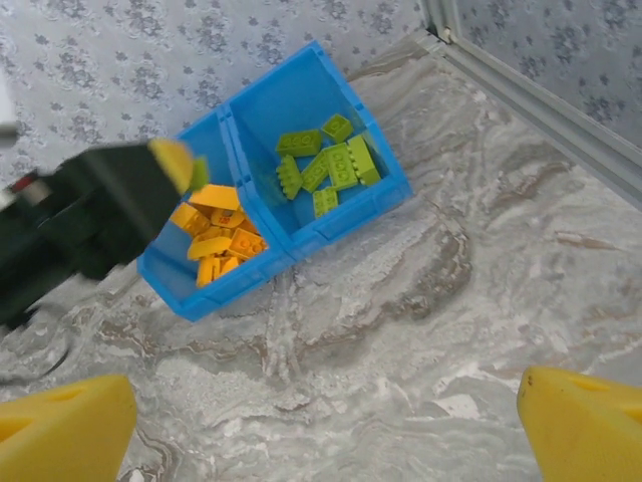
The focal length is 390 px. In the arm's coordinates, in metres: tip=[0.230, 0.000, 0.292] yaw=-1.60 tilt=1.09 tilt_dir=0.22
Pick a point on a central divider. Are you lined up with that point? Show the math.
Central divider: at (252, 181)
Going straight down, the gripper lands at: (484, 466)
Gap right in the image ~ -0.161 m
Gap up in the image ~ 0.266 m
Image right, in the arm's axes = (cos(yaw), sin(yaw)) = (cos(-1.60), sin(-1.60)) = (-0.029, -1.000)
Image up, in the arm's axes = (-sin(yaw), cos(yaw)) = (1.000, -0.029)
Move = gap right * image right + gap up * image up = -0.161 * (-0.029, -1.000) + 0.266 * (1.000, -0.029) = (0.271, 0.153) m
New position = tip + move = (0.230, 0.000) + (0.271, 0.153) = (0.501, 0.153) m
Length of the move = sqrt(0.271**2 + 0.153**2) = 0.311 m
Lined up (within 0.02 m)? 0.311 >= 0.02, so no
